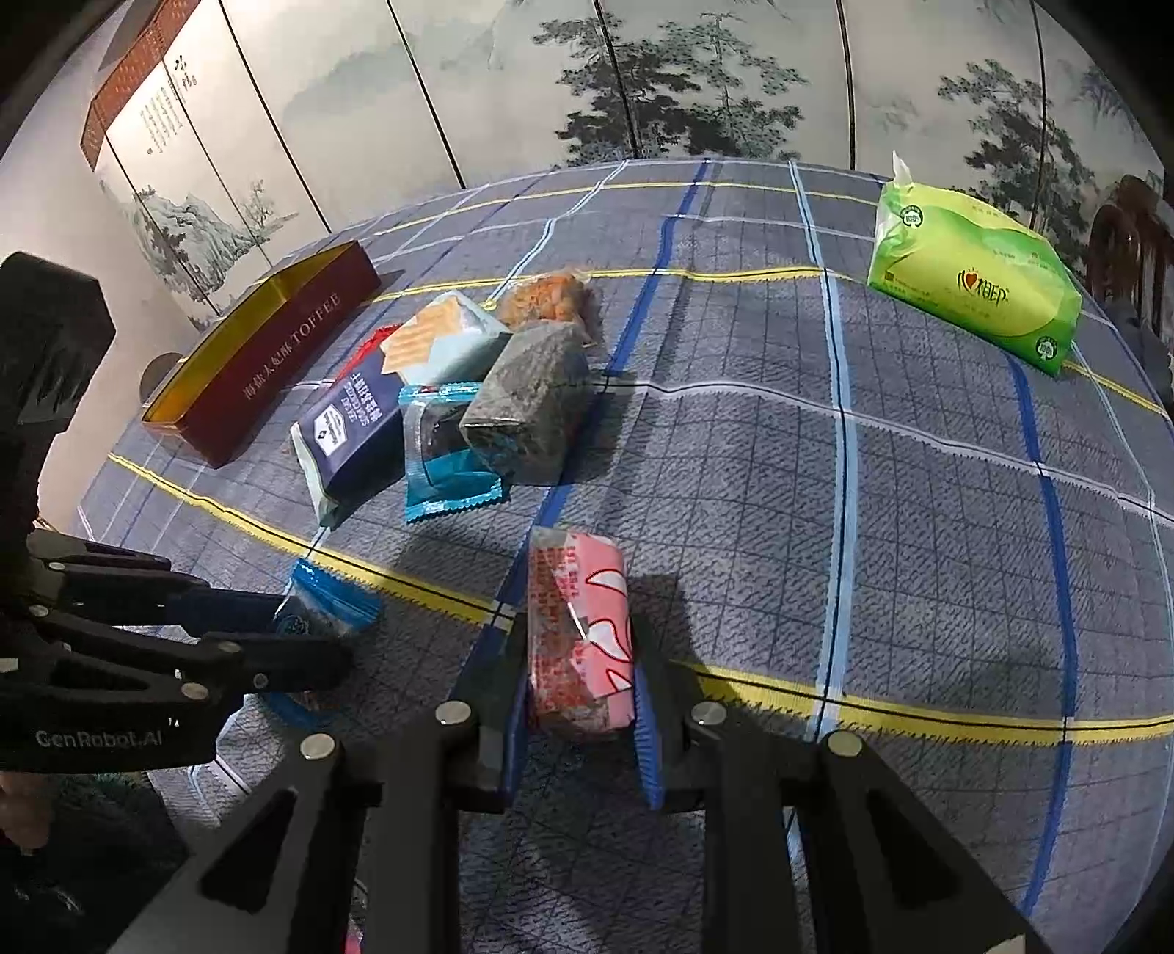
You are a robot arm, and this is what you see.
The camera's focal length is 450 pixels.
### Teleop here, how wide is the pink-and-red snack so I can set the jaws?
2.2 cm

### Not the pixel distance, the real one: how far is the blue packet at (450, 478) from the pink-and-red snack at (580, 641)?
9.1 cm

